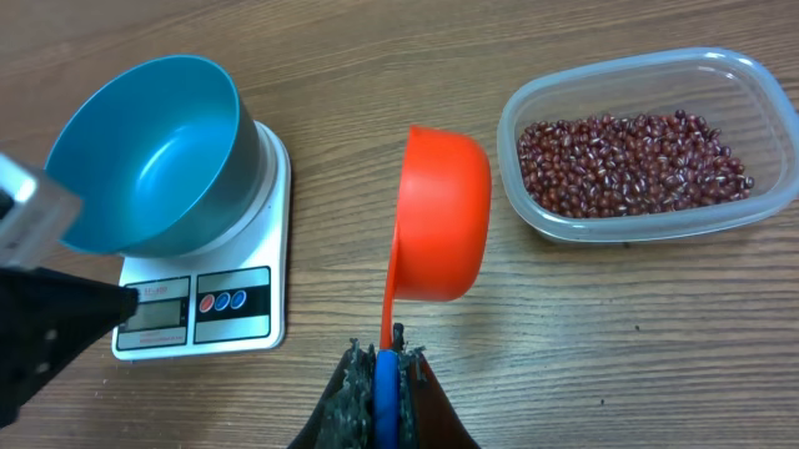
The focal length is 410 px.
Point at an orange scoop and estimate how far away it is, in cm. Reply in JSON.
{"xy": [445, 181], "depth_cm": 12.3}
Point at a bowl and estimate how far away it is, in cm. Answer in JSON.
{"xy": [708, 81], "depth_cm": 25.9}
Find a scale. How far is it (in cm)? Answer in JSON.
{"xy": [212, 291], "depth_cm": 32.6}
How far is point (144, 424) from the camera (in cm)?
31.6
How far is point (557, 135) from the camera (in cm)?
28.4
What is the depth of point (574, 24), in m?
0.375
